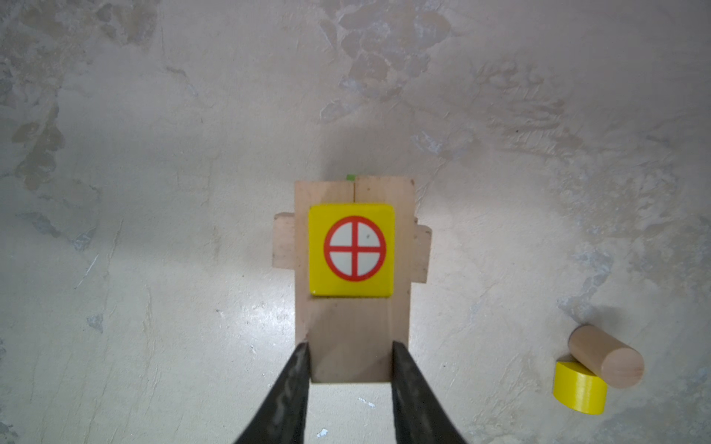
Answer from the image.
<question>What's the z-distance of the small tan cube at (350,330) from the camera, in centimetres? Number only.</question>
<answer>8.7</answer>
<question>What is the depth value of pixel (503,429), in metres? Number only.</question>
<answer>0.217</answer>
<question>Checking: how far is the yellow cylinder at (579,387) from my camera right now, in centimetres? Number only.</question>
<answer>19.6</answer>
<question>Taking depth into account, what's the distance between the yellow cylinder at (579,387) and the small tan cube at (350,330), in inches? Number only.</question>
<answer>8.9</answer>
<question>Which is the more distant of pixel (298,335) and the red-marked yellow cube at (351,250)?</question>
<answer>pixel (298,335)</answer>
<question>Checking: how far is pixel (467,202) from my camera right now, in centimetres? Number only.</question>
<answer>19.9</answer>
